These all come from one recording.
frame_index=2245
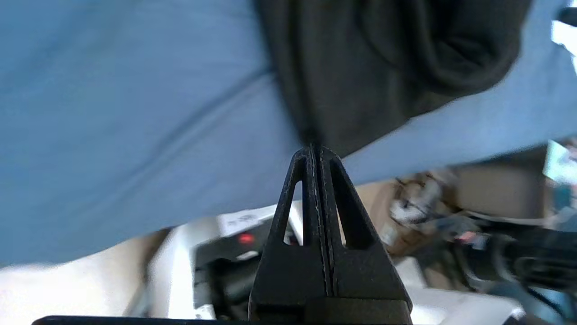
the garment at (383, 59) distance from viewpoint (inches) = 16.3
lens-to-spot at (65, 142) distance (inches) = 10.3
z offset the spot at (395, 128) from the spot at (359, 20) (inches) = 2.8
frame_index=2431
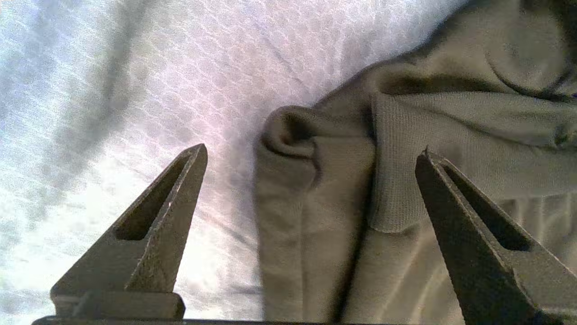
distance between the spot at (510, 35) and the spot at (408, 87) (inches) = 3.5
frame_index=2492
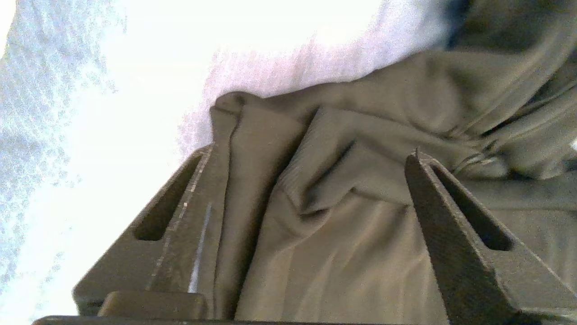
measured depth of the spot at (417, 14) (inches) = 11.0
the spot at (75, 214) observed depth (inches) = 7.3
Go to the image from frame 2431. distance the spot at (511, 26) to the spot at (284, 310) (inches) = 9.3
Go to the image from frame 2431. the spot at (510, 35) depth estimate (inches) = 7.7
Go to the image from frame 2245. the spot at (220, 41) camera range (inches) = 12.6
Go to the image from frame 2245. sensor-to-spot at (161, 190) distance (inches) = 12.4
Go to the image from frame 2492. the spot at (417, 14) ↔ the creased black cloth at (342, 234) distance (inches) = 8.8
